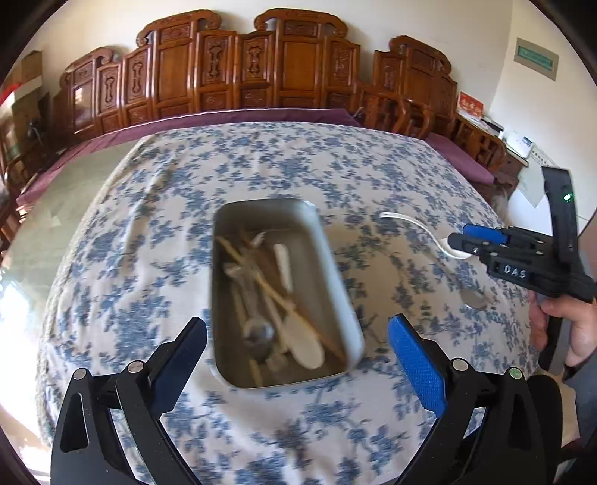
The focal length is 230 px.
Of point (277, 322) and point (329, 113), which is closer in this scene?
point (277, 322)

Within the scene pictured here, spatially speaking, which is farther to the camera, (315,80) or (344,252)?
(315,80)

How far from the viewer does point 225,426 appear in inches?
6.24

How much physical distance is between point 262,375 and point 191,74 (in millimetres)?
1403

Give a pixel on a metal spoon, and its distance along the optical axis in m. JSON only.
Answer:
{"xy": [258, 332], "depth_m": 0.223}

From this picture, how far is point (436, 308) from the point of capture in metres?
0.262

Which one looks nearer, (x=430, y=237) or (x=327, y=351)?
(x=327, y=351)

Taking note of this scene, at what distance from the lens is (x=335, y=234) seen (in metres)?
0.328

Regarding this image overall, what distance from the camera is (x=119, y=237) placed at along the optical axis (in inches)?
11.10

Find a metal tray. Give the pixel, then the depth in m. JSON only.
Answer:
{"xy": [336, 284], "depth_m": 0.223}

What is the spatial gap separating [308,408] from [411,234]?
301mm

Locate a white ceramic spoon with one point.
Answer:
(454, 252)

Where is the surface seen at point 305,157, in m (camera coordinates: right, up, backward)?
(0.016, 0.210, -0.470)

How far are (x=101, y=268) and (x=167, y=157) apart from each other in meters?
0.320

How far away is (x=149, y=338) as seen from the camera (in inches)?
7.90

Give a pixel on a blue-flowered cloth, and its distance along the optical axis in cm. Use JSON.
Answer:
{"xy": [149, 261], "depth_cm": 26.3}

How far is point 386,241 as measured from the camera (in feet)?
1.083

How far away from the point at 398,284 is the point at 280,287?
0.155 m

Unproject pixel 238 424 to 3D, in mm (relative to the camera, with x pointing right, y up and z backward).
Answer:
(-55, -156, -162)

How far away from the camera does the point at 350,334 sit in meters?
0.196

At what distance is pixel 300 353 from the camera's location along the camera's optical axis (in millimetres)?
194
